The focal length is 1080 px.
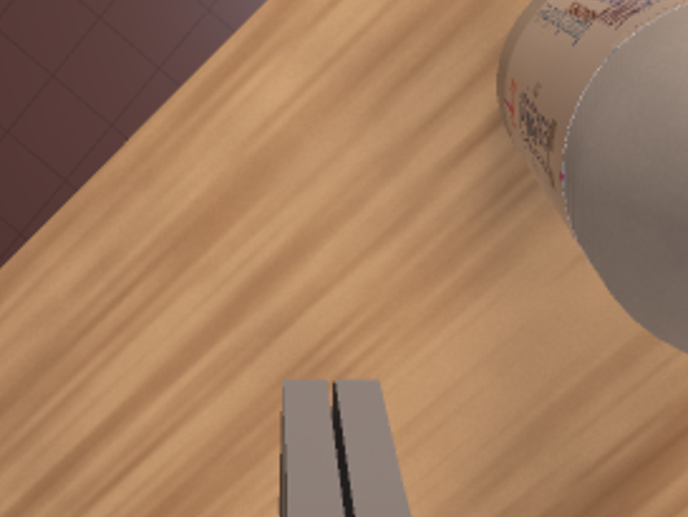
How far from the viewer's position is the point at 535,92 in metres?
0.206

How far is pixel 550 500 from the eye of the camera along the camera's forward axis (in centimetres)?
29.3

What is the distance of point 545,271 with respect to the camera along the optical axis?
273 mm

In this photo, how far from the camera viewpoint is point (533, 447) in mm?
288

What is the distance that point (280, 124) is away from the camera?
0.262 metres

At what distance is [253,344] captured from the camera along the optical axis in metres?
0.281
